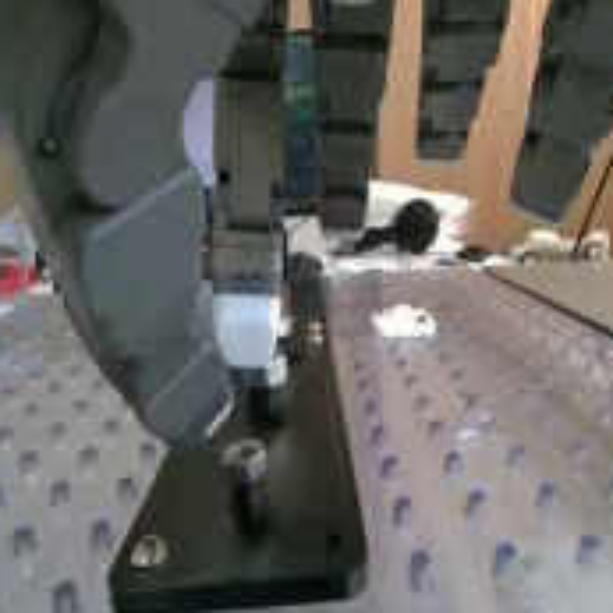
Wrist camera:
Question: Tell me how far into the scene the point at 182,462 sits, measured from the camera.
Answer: 17.7 centimeters

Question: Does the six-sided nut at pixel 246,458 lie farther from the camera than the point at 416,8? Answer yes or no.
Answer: no

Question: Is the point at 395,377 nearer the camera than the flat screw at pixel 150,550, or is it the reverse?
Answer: the flat screw at pixel 150,550

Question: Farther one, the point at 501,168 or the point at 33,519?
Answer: the point at 501,168

